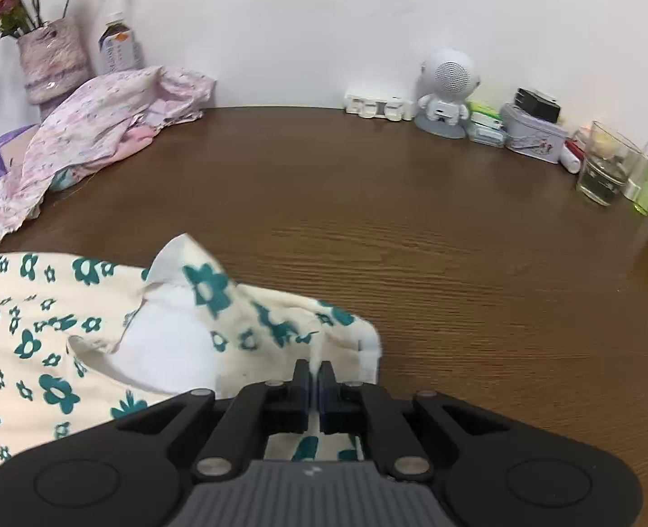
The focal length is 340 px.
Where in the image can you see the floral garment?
(21,334)

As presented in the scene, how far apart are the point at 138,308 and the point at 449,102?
48.0cm

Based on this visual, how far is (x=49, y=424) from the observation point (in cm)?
12.9

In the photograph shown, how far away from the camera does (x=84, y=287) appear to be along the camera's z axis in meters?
0.206

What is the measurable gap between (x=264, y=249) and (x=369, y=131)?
0.901ft

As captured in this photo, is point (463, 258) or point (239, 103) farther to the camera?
point (239, 103)

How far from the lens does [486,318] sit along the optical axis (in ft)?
0.707

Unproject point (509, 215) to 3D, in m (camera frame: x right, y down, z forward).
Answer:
(0.194, -0.053, 0.314)

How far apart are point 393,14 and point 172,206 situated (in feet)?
1.396

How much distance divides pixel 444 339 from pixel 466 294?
4.7 centimetres

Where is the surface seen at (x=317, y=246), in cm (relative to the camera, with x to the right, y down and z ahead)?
(-0.5, -1.3, 26.1)

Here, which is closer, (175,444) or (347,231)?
(175,444)

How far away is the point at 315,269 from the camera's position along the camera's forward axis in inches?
9.57

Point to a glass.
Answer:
(604, 171)

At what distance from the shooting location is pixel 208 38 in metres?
0.449

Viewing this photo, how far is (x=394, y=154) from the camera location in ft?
1.278

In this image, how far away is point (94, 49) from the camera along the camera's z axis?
1.432 ft

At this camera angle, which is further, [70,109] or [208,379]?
[70,109]

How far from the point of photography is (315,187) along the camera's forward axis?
1.067 feet
